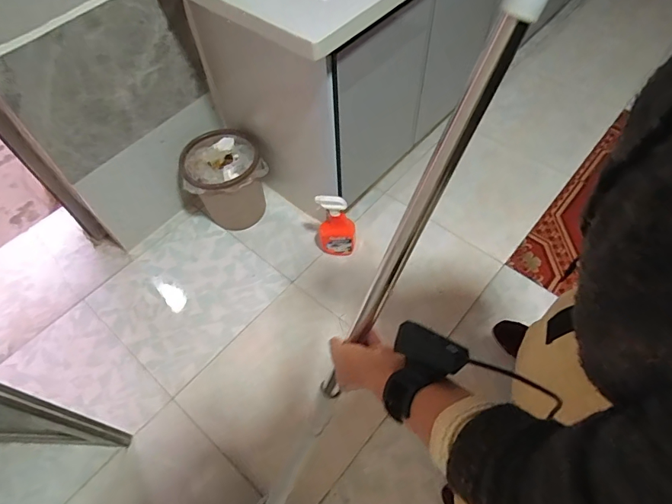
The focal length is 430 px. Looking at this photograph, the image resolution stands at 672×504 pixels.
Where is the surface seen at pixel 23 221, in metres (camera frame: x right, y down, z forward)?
(-1.174, -0.116, 1.615)

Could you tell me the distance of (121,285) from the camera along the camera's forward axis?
141.2 centimetres

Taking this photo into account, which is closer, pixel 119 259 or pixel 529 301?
pixel 529 301

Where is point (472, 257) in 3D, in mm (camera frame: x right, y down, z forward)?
(460, 19, 1447)

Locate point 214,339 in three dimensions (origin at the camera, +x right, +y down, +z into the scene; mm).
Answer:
(-369, 267, 1305)

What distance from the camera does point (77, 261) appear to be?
1.488 metres

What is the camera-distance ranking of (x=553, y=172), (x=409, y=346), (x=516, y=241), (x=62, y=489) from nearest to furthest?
(x=409, y=346) → (x=62, y=489) → (x=516, y=241) → (x=553, y=172)

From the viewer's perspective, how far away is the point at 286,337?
131.4 centimetres

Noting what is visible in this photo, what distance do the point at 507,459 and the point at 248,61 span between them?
55.16 inches

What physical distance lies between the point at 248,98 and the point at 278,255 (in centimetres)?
54.3

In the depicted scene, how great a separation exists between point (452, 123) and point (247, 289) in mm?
1143

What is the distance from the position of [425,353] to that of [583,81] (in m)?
1.989

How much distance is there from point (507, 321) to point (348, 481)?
635mm

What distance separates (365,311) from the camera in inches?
19.65

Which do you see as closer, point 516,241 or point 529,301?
point 529,301

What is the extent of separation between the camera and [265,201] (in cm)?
156.8

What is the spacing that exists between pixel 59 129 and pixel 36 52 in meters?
0.194

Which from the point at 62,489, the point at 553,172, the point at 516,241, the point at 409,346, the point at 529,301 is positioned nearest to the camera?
the point at 409,346

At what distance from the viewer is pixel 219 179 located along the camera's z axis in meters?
1.364

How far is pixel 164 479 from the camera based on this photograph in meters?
1.127

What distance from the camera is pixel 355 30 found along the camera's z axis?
2.955ft

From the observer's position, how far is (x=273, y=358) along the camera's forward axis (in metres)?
1.273

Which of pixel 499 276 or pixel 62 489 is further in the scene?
pixel 499 276
